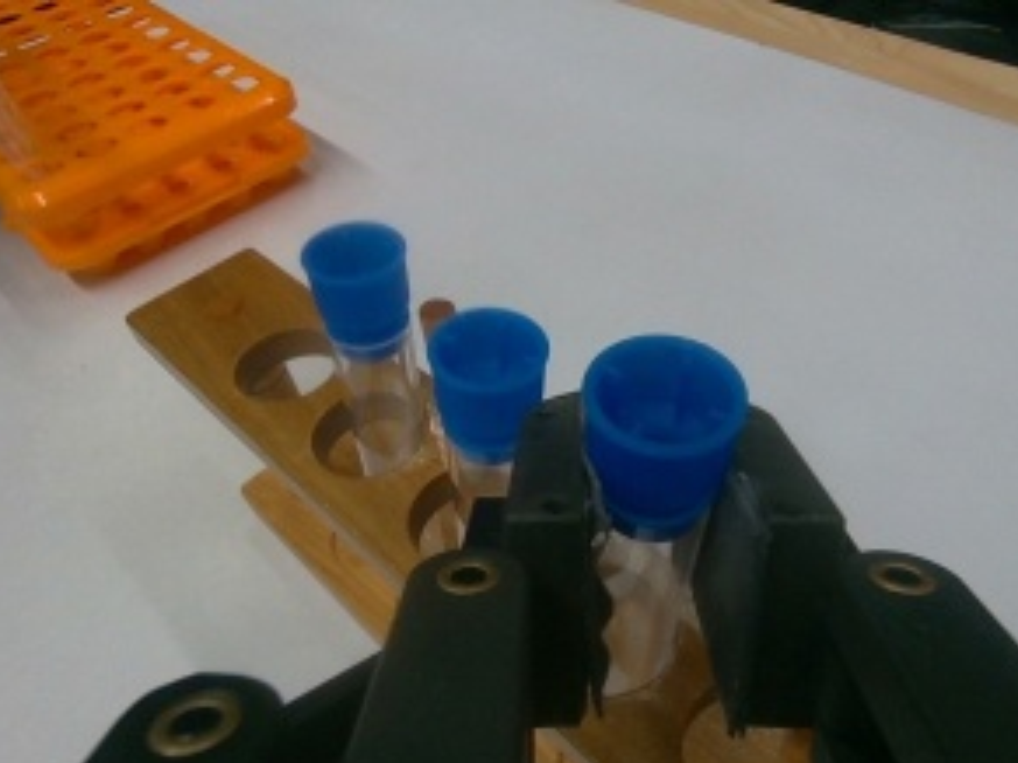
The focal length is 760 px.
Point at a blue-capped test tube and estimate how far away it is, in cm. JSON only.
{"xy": [351, 257], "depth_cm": 12.3}
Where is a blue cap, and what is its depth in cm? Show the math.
Pixel: (488, 344)
Edge pixels: (488, 309), (488, 460)
Apparent size = 460 - 309 = 151 px
True size: about 1.8 cm
Distance from the camera = focal length * true size / apparent size = 760 * 1.8 / 151 = 9.1 cm
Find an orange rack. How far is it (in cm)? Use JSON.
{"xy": [166, 138], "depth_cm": 31.1}
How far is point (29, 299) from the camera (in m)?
0.32
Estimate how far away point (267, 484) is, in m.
0.23
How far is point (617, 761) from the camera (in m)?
0.09
